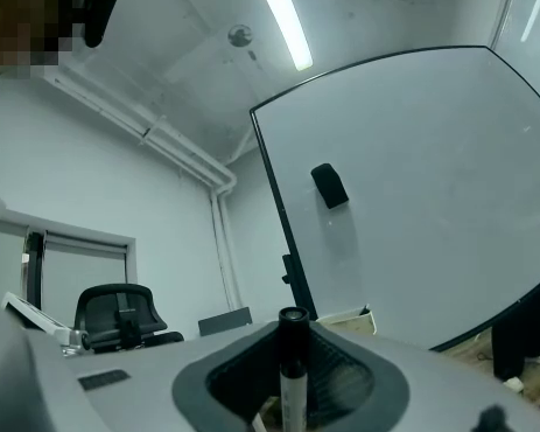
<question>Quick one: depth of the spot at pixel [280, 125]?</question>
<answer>557 millimetres.</answer>
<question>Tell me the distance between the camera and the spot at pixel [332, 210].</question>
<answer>400 millimetres.</answer>
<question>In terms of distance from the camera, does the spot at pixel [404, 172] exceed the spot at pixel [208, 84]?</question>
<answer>No.</answer>
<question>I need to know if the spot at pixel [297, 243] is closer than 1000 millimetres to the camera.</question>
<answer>Yes.</answer>
